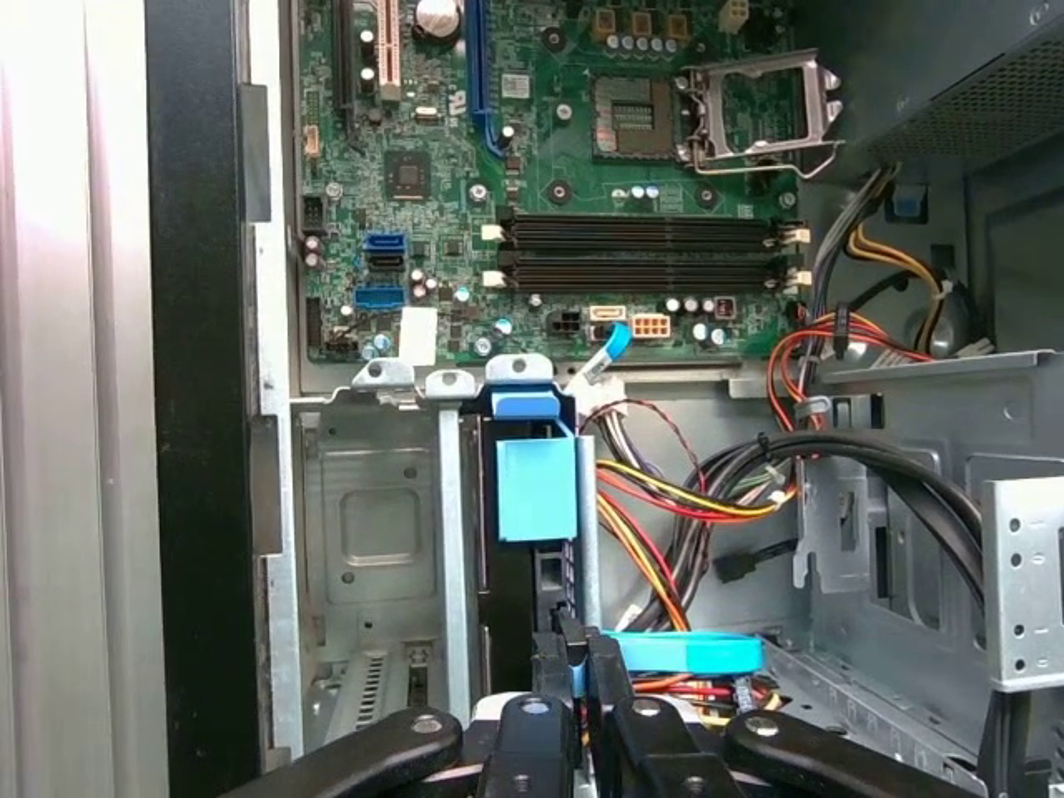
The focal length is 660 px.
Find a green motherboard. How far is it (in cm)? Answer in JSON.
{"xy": [429, 153], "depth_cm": 30.2}
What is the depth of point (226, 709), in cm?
13.9
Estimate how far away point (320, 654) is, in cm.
30.3
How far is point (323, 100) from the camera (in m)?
0.294
